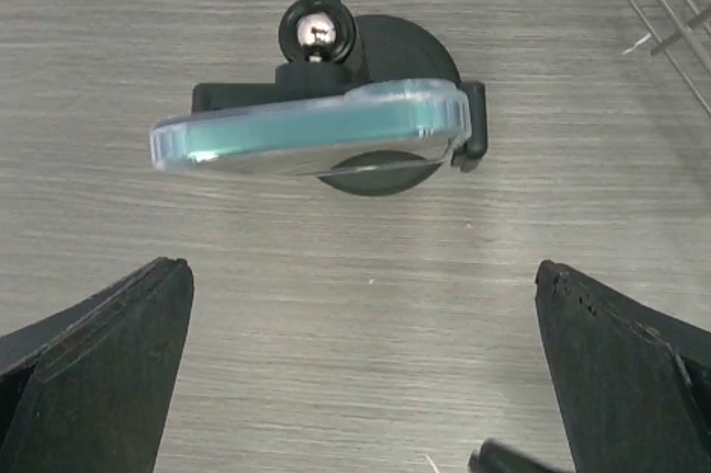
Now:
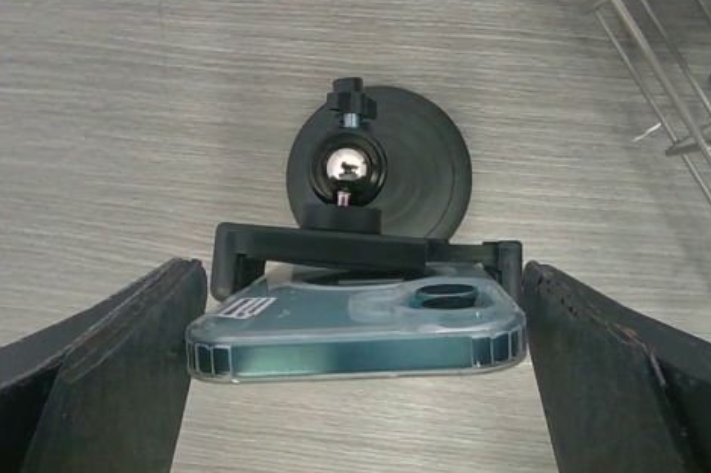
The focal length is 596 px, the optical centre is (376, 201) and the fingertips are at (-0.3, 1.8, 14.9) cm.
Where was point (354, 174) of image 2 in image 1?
[324, 39]
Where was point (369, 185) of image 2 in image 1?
[339, 49]
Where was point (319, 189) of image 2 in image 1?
[293, 57]
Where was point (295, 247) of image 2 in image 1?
[272, 101]
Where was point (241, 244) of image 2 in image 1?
[217, 100]
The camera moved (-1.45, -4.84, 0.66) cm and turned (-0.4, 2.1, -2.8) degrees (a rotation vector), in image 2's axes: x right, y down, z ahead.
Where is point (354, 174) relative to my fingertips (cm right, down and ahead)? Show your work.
Same point in image 1: (324, 39)
Lens distortion: small
With the camera's turn undone = (324, 39) rotated by (0.4, -2.1, 2.8) degrees = (310, 31)
Parallax in y = 31 − 174 = -143 px
Pixels from centre = 31 − 201 = -170 px
Depth = (focal length × move down − pixels from centre × move ahead) ÷ parallax = (596 × (-4.84) − (-170) × 0.66) ÷ (-143) = (-2884.64 − (-112.2)) ÷ (-143) = -2772.44 ÷ (-143) = 19.4 cm
Right of the camera = (x − centre x) × depth ÷ focal length = (354 − 376) × 19.4 ÷ 596 = -0.7 cm
Down from the camera = (y − centre y) × depth ÷ focal length = (174 − 201) × 19.4 ÷ 596 = -0.9 cm
From the fingertips = (right, down, depth) − fingertips = (-0.7, -0.9, 19.4) − (-0.3, 1.8, 14.9) = (-0.4, -2.7, 4.5) cm
If I closed now, would that point be between the fingertips? no
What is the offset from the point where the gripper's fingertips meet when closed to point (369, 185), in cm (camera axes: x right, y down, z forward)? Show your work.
Same point in image 1: (339, 49)
Lens distortion: small
With the camera's turn undone = (339, 49) rotated by (0.4, -2.1, 2.8) degrees = (325, 42)
Parallax in y = 42 − 185 = -143 px
Pixels from centre = 42 − 201 = -159 px
Depth = (focal length × move down − pixels from centre × move ahead) ÷ parallax = (596 × (-4.84) − (-159) × 0.66) ÷ (-143) = (-2884.64 − (-104.94)) ÷ (-143) = -2779.7 ÷ (-143) = 19.4 cm
Right of the camera = (x − centre x) × depth ÷ focal length = (369 − 376) × 19.4 ÷ 596 = -0.2 cm
Down from the camera = (y − centre y) × depth ÷ focal length = (185 − 201) × 19.4 ÷ 596 = -0.5 cm
From the fingertips = (right, down, depth) − fingertips = (-0.2, -0.5, 19.4) − (-0.3, 1.8, 14.9) = (0.1, -2.3, 4.5) cm
If I closed now, would that point be between the fingertips? no
